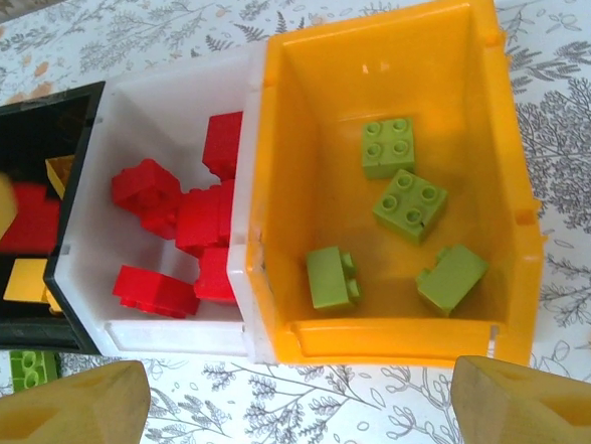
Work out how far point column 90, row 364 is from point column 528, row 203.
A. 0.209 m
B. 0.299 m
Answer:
B.
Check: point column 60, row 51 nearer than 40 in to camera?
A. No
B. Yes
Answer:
B.
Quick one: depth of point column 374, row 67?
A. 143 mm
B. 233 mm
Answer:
B.
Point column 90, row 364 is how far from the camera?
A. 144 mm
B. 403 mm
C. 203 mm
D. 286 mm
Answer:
D.
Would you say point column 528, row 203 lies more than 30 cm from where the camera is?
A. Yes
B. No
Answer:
B.
